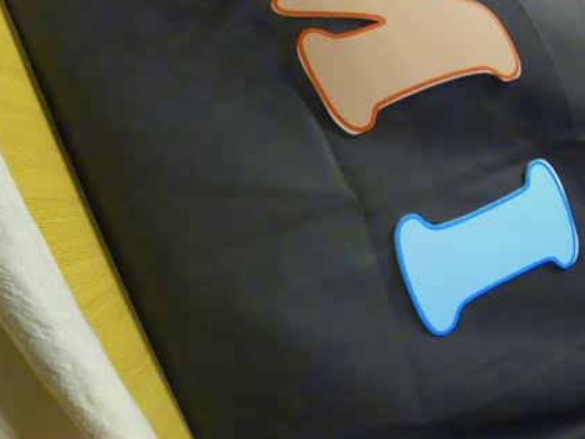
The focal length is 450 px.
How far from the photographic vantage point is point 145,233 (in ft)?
1.681

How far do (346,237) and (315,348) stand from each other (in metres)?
0.158

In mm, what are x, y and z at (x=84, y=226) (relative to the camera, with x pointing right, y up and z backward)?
(-261, -6, -513)

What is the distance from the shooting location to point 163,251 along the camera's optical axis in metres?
0.514

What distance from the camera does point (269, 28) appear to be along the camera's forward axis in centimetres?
50.5

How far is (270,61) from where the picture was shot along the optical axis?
1.678ft

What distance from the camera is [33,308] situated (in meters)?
0.096

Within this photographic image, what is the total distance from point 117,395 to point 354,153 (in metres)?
0.462

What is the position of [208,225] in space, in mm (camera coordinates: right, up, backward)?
(-99, -7, -515)

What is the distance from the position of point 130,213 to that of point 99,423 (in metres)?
0.444

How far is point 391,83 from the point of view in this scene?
51.7 cm

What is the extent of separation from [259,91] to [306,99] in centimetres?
5.7

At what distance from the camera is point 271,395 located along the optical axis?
529 millimetres

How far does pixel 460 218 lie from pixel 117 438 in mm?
521

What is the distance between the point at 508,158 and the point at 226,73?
0.381 m

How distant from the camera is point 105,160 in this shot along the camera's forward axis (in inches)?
20.21

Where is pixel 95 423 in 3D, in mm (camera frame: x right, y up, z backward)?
(-50, -63, -98)

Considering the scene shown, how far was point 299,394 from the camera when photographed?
530 mm
